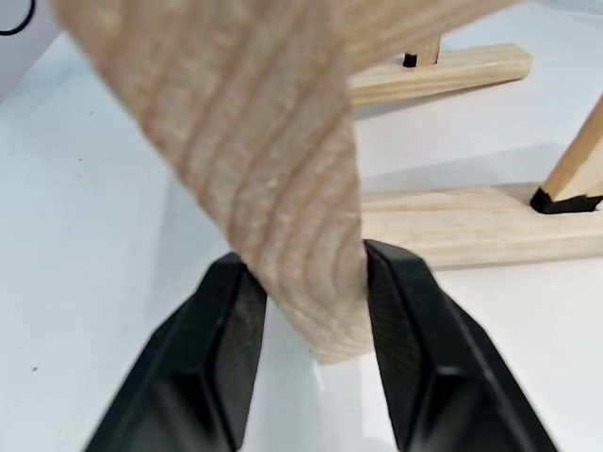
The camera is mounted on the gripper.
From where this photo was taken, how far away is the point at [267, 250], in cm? I'd say 6.7 centimeters.
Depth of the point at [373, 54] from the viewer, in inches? Around 2.4 inches.
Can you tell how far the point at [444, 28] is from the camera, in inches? Its depth is about 2.6 inches.
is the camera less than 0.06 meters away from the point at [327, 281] no
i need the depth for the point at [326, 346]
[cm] I'd estimate 11.4 centimeters.
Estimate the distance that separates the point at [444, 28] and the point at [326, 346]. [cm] They're about 10.5 centimeters apart.
